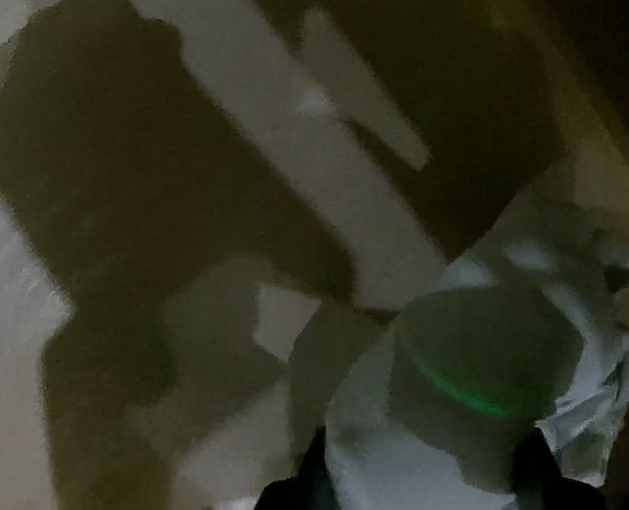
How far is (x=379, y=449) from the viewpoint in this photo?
0.304 feet

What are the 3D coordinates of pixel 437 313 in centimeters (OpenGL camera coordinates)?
(2.5, -1.2, -9.5)

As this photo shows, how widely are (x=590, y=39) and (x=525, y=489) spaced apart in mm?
145

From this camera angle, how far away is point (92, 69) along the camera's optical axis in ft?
0.354

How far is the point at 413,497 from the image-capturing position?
0.300 feet

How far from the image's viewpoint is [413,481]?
0.091 metres

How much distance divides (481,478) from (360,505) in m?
0.027

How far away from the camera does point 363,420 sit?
0.095 metres

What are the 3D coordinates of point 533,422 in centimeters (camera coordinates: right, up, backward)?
(4.4, -3.4, -8.7)

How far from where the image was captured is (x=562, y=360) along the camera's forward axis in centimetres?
8.5

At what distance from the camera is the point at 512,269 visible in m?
0.093

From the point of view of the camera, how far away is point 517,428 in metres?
0.087

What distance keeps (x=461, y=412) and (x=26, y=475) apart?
0.106 meters

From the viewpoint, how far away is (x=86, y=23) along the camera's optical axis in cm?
10.7

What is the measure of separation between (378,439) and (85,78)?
111mm

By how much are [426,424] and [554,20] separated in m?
0.141

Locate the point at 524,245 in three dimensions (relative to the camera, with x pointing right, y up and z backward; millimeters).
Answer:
(43, 3, -94)
